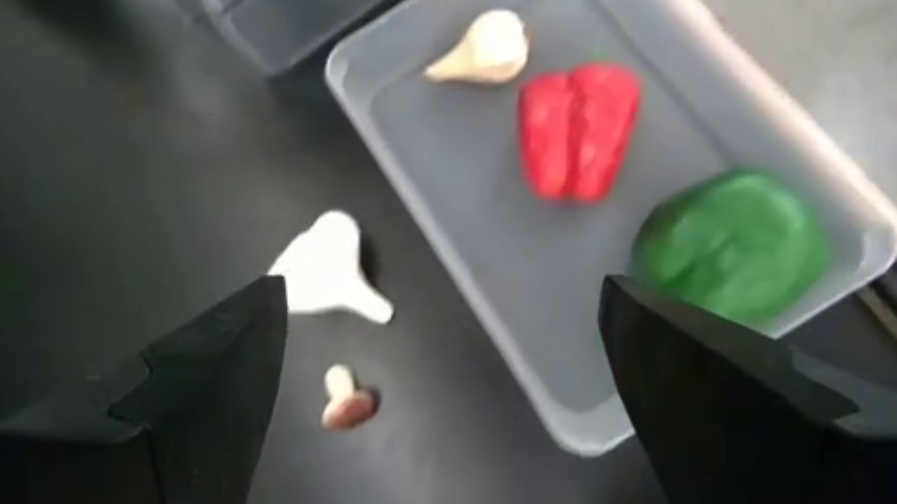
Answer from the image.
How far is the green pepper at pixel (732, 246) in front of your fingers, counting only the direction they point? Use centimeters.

Around 15.9 cm.

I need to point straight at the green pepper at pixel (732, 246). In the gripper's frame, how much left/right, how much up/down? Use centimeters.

14.4 cm to the right, then 5.8 cm down.

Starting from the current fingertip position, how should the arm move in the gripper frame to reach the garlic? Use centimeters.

3.8 cm to the right, then 1.9 cm up, then 27.8 cm forward.

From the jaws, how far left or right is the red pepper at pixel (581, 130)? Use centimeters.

8.4 cm to the right.

